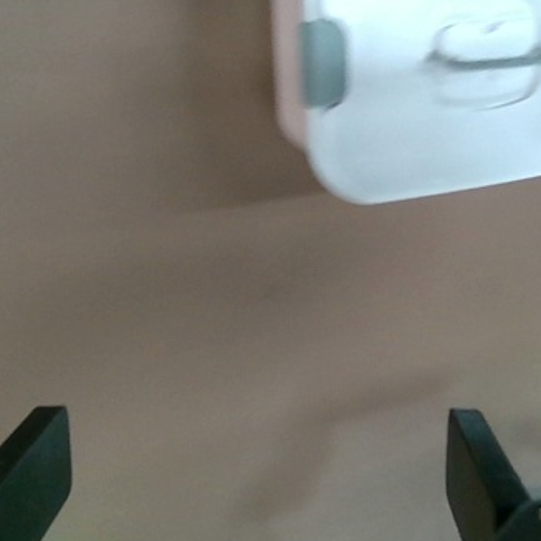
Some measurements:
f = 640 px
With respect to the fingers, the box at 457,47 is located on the right.
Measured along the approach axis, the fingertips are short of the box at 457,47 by 15.0 inches.
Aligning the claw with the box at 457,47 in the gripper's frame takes 5.6 inches right and 6.2 inches up.
